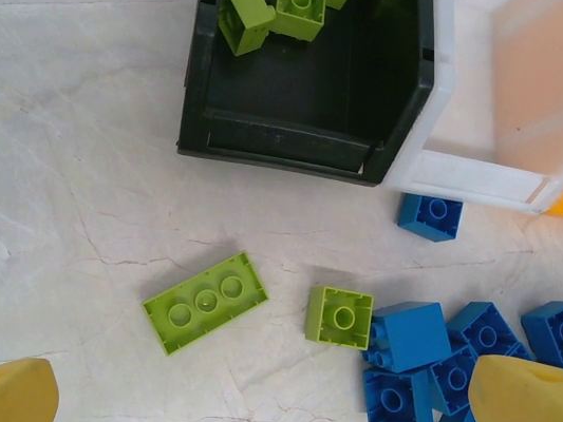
For an observer opposite the camera and looking at it, does the small lime brick seen at (338,318) appear to the right of the long lime brick seen at (205,302)? Format: JSON
=> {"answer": "no"}
Does the left side of the frame lie nearer to the white bin seen at (476,175) than the right side does? Format: JSON
=> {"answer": "no"}
If a scanner read the photo column by column starting from the right, which would it reach first: the long lime brick seen at (205,302) or the small lime brick seen at (338,318)? Format: JSON
=> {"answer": "the small lime brick"}
